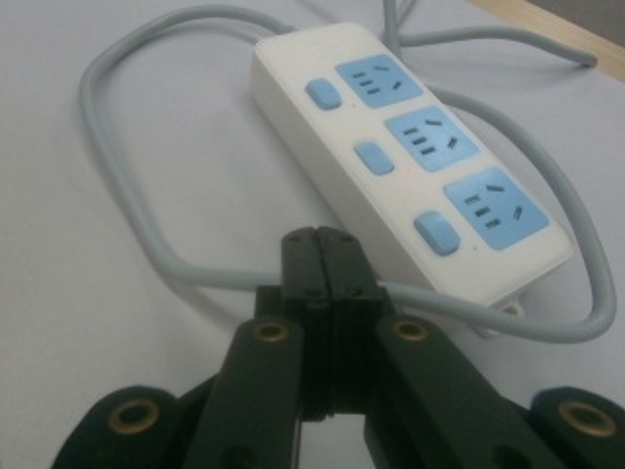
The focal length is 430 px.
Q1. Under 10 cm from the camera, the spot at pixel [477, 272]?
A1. no

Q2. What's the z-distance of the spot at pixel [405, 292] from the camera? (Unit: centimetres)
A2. 14.8 cm

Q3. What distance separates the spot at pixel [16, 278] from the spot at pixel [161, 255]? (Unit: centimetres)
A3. 5.6 cm

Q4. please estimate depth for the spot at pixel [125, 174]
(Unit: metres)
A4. 0.189 m

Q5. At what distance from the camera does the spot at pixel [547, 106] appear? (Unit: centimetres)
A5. 27.8 cm

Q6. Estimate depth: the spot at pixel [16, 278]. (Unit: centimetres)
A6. 15.6 cm

